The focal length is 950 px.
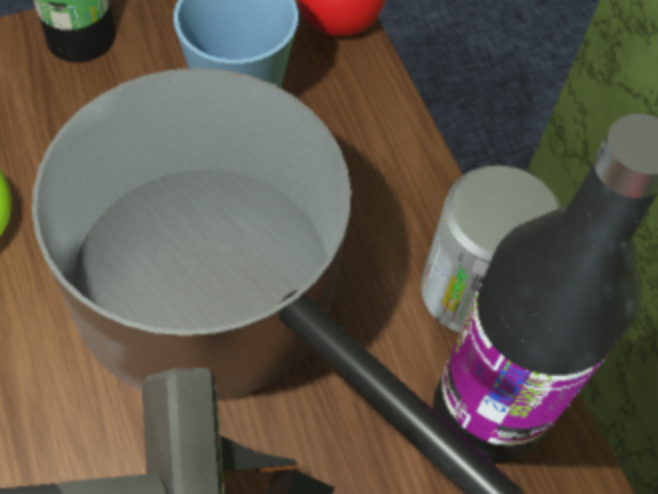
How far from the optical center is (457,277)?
627 millimetres

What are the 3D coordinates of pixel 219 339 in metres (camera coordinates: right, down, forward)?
(-0.065, 0.054, 0.557)

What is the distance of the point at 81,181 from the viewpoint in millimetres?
662

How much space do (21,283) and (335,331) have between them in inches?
10.53

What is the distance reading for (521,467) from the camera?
2.095 ft

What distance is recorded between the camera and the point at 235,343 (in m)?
0.568

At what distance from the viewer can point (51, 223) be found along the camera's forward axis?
622 mm

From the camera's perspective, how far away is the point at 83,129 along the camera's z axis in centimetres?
63.2

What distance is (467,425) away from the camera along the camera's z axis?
0.602m

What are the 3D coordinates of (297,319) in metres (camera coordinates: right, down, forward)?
(-0.019, 0.042, 0.556)

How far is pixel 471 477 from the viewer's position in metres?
0.488

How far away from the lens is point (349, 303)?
69.2cm

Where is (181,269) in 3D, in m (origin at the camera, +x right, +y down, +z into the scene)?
(-0.108, 0.016, 0.693)
